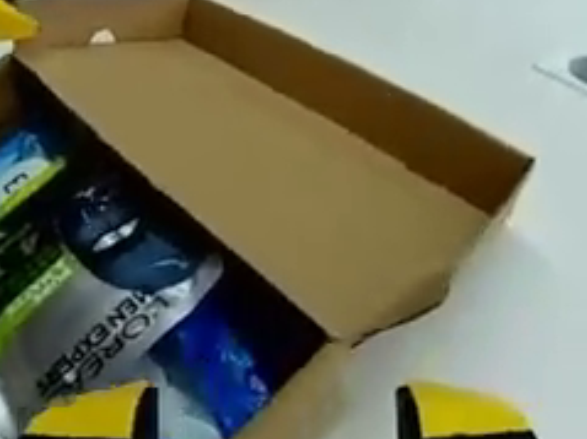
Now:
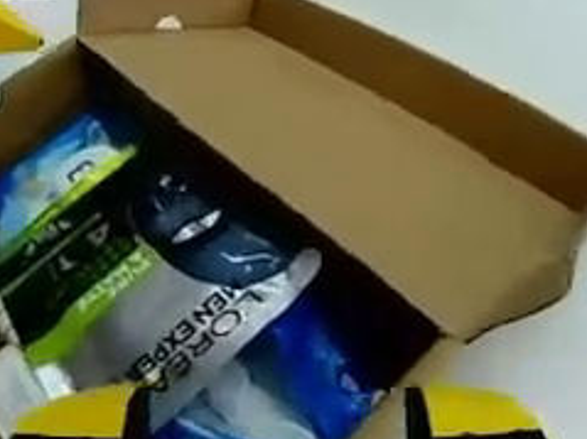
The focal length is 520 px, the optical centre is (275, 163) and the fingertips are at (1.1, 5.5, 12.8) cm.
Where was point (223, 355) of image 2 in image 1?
[131, 357]
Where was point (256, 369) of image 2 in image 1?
[172, 369]
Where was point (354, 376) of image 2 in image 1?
[263, 377]
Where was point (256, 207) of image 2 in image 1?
[166, 217]
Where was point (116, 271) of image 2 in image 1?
[42, 277]
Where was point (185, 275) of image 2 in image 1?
[102, 282]
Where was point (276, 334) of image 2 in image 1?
[180, 337]
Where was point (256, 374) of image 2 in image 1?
[172, 374]
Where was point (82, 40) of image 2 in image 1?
[16, 57]
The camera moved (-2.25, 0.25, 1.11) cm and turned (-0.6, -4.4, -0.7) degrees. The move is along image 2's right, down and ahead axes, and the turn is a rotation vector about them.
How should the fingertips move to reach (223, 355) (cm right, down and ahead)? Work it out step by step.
Same point in image 1: (131, 357)
Lens distortion: too large to triangulate
Estimated depth ≈ 17.8 cm
Right of the camera ≈ -1.9 cm
Down from the camera ≈ 7.0 cm
Offset = (right, down, depth) - fingertips = (-1.9, 7.0, 17.8) - (1.1, 5.5, 12.8) = (-3.0, 1.5, 5.0) cm
Between the fingers? no
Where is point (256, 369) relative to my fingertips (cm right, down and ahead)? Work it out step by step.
Same point in image 1: (172, 369)
Lens distortion: too large to triangulate
Estimated depth ≈ 17.8 cm
Right of the camera ≈ -0.7 cm
Down from the camera ≈ 7.5 cm
Offset = (right, down, depth) - fingertips = (-0.7, 7.5, 17.8) - (1.1, 5.5, 12.8) = (-1.8, 2.0, 5.0) cm
Between the fingers? no
